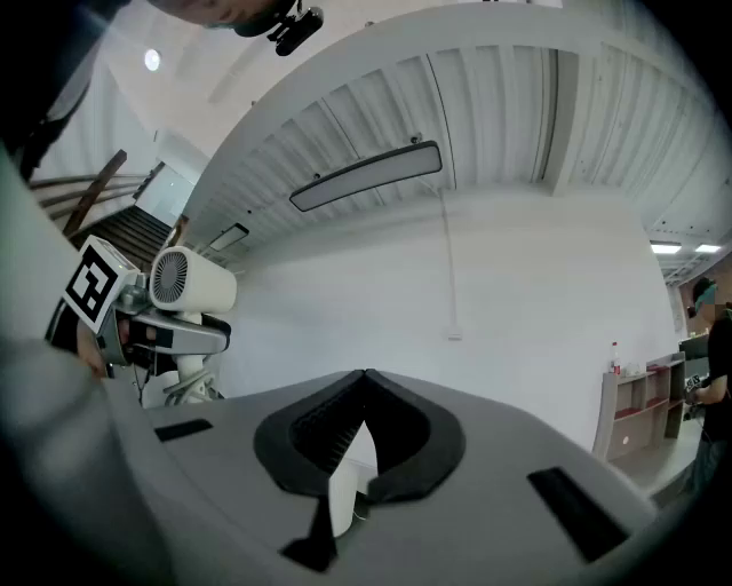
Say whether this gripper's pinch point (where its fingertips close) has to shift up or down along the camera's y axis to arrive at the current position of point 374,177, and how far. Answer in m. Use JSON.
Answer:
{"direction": "up", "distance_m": 0.780}

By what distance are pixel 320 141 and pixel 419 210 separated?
0.983m

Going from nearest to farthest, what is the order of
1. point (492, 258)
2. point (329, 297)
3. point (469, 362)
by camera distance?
point (469, 362) < point (492, 258) < point (329, 297)

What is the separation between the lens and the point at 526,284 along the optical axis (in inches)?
32.96

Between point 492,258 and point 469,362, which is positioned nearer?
point 469,362

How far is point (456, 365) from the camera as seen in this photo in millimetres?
884

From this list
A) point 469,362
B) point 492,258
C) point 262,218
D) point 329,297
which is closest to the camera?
point 469,362

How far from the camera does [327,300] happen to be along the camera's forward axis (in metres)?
1.488

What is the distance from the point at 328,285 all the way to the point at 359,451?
1310mm

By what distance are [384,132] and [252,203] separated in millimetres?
1683

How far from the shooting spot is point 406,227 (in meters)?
1.394

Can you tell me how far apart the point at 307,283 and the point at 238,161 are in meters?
1.377

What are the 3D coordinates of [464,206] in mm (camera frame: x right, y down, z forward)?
(786, -690, 1211)

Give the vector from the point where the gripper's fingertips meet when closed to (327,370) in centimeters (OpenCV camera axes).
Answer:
(-30.1, 55.1, 113.7)

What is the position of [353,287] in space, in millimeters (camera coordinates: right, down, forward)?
(-113, -31, 1407)

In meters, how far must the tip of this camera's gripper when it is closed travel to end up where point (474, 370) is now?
1.018

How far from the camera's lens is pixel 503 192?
108.7cm

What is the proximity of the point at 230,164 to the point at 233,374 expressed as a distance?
7.952ft

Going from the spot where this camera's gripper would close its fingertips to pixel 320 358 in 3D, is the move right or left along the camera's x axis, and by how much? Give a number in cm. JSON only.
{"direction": "left", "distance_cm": 36.9}

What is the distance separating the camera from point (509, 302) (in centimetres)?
85.9

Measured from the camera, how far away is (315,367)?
1302mm

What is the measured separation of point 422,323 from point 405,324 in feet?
0.371

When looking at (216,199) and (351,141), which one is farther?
(216,199)

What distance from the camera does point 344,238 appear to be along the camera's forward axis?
66.37 inches

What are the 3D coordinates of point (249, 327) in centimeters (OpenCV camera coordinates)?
(-149.5, 46.0, 192.3)

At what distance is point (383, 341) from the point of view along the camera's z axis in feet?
3.721

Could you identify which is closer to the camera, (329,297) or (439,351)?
(439,351)
